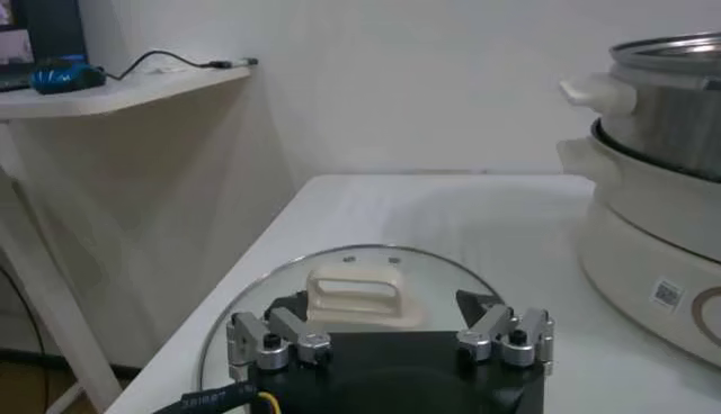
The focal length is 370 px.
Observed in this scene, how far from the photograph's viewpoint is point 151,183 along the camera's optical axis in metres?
0.818

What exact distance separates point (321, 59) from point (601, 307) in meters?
0.555

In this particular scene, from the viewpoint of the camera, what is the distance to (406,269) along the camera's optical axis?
1.371 ft

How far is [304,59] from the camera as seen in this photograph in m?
0.653

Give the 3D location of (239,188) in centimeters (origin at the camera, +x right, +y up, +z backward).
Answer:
(-26.4, 4.7, -78.2)

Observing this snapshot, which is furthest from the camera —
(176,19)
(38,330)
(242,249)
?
(38,330)

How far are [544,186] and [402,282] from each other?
40.2 centimetres

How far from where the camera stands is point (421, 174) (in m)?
0.694

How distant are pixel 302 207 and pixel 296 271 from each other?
0.183 metres

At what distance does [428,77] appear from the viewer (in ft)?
2.052

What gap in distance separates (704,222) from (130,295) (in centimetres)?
114.8

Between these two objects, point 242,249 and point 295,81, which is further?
point 242,249

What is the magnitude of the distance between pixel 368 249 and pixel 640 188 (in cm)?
28.0

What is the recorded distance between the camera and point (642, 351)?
30.0 cm

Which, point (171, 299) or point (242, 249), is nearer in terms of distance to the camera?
point (242, 249)

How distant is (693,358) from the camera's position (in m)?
0.289

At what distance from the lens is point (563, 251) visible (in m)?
0.433

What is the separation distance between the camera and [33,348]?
117.5 centimetres

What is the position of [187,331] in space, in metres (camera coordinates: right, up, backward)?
(-0.174, -0.119, -0.362)

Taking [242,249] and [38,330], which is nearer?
[242,249]

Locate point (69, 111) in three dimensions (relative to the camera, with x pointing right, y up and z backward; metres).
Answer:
(-0.306, 0.102, -0.380)

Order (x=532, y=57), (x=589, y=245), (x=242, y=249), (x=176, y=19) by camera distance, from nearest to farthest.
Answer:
(x=589, y=245) → (x=532, y=57) → (x=176, y=19) → (x=242, y=249)

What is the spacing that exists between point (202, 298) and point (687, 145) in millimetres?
967
